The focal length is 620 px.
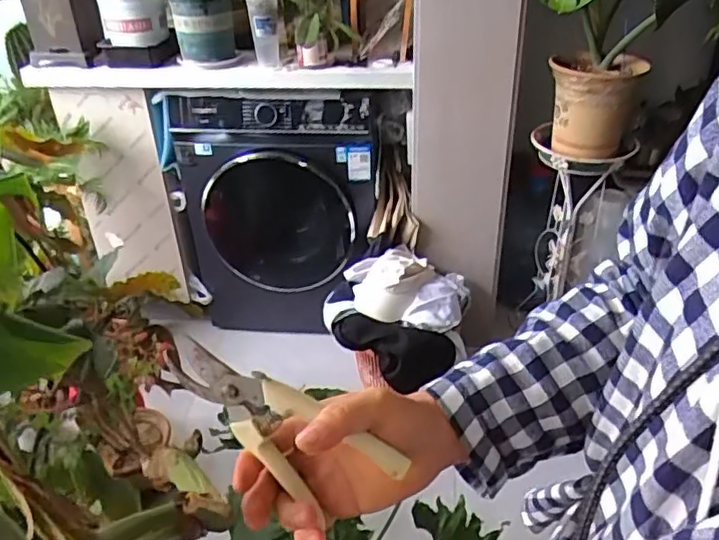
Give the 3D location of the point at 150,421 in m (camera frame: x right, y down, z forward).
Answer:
(-0.557, 0.404, 1.682)

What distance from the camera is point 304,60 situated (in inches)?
65.21

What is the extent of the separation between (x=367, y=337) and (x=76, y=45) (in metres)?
1.11

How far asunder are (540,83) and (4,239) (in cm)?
158.1

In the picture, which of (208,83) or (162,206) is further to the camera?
(162,206)

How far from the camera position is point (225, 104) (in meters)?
1.77

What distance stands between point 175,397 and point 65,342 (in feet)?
4.42

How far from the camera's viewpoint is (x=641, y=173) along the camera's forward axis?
2.13 metres

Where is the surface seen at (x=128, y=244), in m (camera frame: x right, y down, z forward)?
(-0.772, -0.085, 2.112)

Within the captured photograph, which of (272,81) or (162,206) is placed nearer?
(272,81)

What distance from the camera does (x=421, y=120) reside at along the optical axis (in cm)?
180.1

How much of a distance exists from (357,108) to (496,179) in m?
0.64

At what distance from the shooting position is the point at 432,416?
0.41 m

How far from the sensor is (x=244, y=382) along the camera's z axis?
0.41 m

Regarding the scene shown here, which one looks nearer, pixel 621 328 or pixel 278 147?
pixel 621 328

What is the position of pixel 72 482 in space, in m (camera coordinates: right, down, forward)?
(-0.418, 0.310, 0.922)

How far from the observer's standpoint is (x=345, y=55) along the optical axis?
1.81 m

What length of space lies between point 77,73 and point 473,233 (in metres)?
1.26

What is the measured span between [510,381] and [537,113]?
147.2 centimetres

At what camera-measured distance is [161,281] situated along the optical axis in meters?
1.07

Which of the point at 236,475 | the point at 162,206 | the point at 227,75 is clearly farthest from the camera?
the point at 162,206

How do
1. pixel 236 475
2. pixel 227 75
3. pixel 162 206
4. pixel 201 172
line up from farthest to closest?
1. pixel 162 206
2. pixel 201 172
3. pixel 227 75
4. pixel 236 475

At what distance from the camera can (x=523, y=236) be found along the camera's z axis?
2023mm
